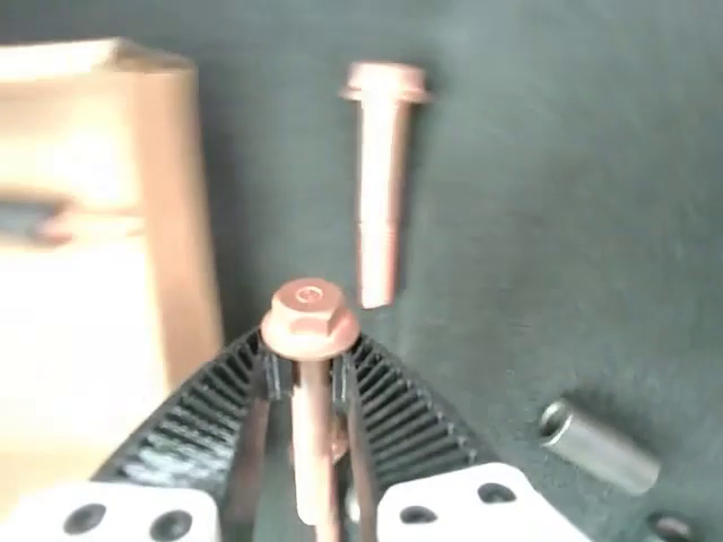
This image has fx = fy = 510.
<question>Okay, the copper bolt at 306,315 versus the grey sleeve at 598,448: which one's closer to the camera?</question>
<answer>the copper bolt</answer>
